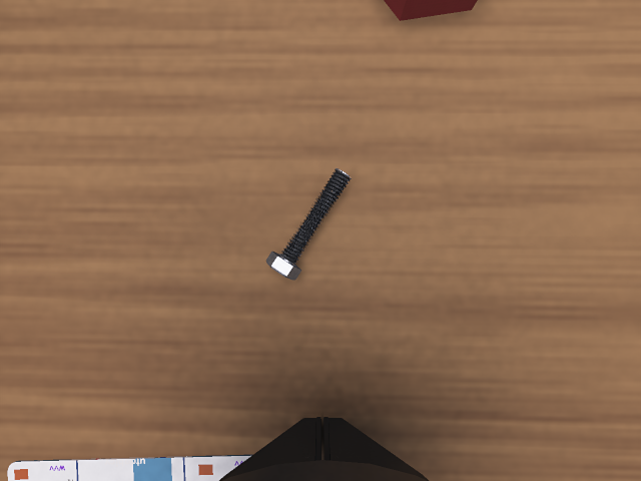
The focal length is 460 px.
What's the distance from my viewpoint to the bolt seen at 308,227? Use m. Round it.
It's roughly 0.14 metres from the lens.
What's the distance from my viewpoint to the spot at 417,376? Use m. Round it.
It's roughly 0.14 metres from the lens.
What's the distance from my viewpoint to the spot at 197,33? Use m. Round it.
It's roughly 0.15 metres from the lens.
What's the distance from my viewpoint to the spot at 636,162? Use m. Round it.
It's roughly 0.14 metres from the lens.
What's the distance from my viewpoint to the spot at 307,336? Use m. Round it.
It's roughly 0.14 metres from the lens.
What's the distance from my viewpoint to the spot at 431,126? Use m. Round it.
It's roughly 0.14 metres from the lens.
